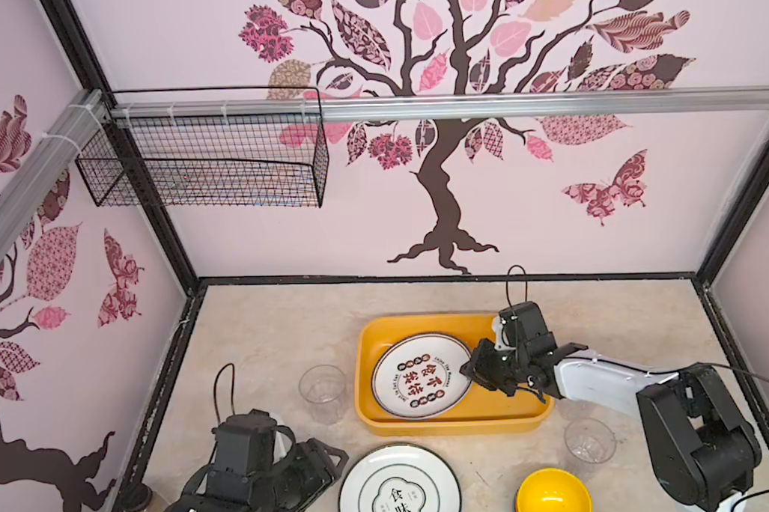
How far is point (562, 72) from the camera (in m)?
0.928
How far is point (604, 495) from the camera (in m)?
0.913
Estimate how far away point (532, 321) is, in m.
0.820
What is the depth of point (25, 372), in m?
0.771
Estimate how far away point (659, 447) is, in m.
0.570
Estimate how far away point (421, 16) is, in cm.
84.7
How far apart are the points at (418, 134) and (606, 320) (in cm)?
55.1
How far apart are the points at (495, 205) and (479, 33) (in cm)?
36.0
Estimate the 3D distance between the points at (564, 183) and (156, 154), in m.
0.777
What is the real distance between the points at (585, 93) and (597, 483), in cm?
67.9
